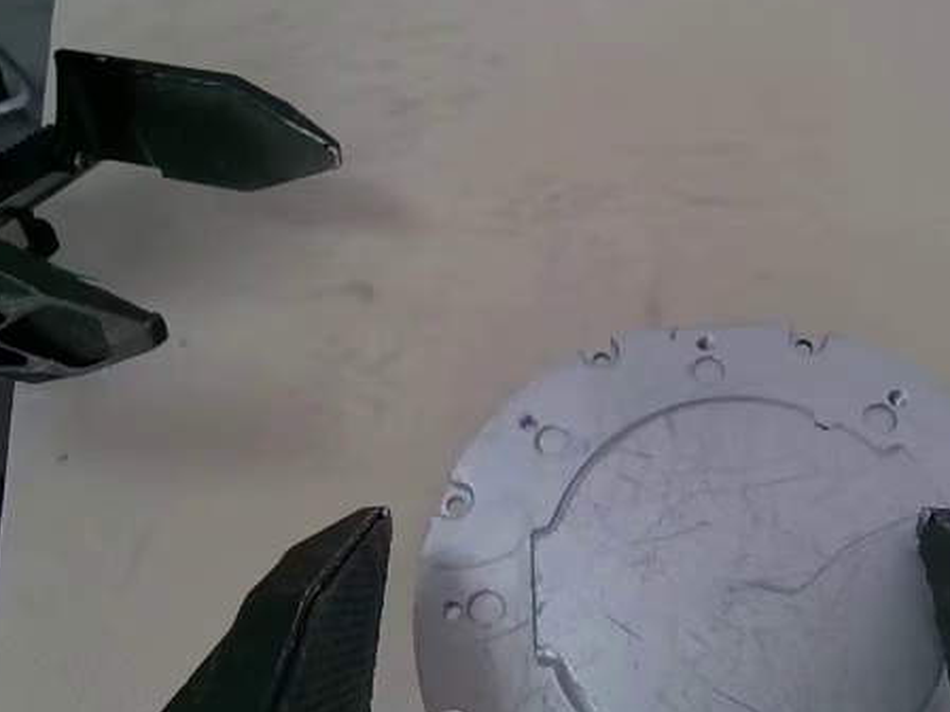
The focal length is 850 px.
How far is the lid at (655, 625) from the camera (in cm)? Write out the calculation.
Actual span ≈ 6.2 cm
Opposite edges: (414, 625), (934, 625)
Span in the image = 934 - 414 = 520 px
Depth = focal length × actual span / span in the image = 850 × 6.2 / 520 = 10.1 cm
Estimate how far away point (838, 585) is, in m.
0.10
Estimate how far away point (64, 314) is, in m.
0.15
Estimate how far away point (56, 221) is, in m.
0.23
